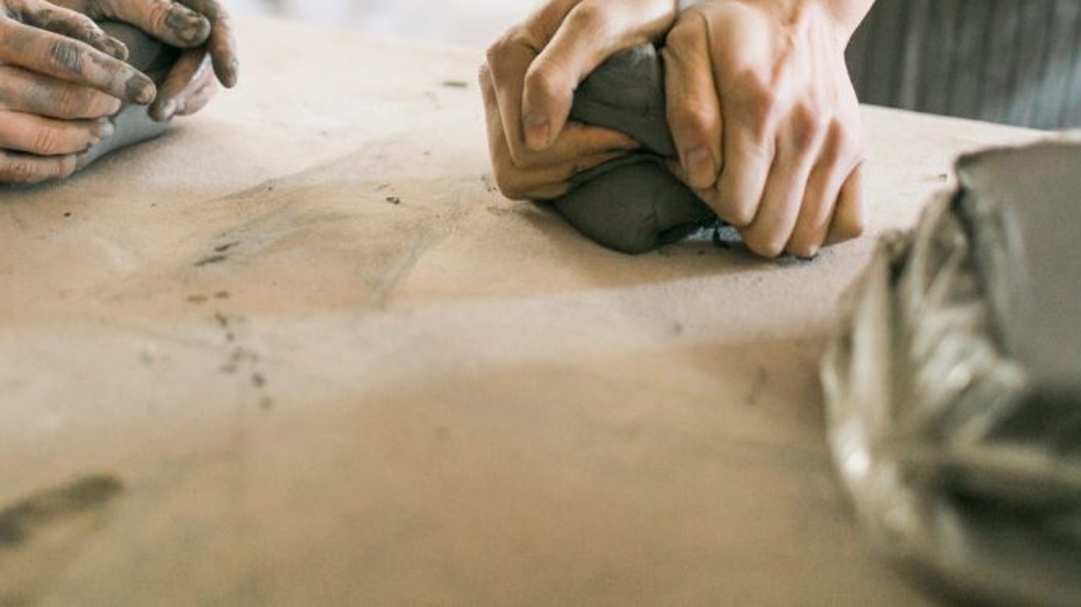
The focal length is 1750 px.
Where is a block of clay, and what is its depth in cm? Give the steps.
Position in the image: (638, 175)
Edge pixels: (619, 53), (641, 251)
Span in the image = √((641 − 619)² + (251 − 53)²) = 199 px
True span ≈ 9.9 cm
Depth = focal length × true span / span in the image = 1750 × 9.9 / 199 = 87.1 cm
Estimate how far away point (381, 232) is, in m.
0.889
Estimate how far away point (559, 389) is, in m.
0.757
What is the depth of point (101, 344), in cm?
78.3
